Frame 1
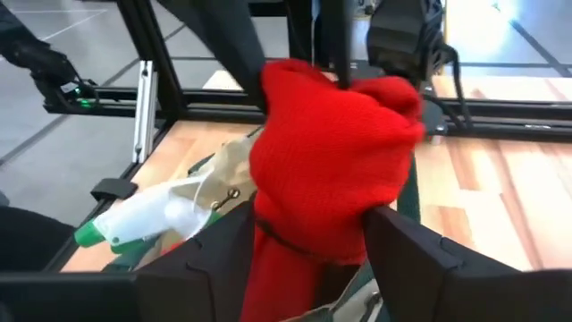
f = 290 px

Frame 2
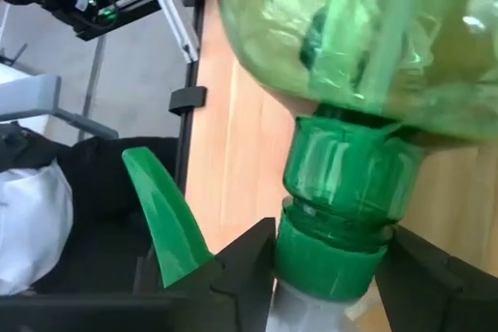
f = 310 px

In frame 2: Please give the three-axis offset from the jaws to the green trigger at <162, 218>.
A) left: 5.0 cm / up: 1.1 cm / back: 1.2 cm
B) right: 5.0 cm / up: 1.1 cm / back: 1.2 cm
A

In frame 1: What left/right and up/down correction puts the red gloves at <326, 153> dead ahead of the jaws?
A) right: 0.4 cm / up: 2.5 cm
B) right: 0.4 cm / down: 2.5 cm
A

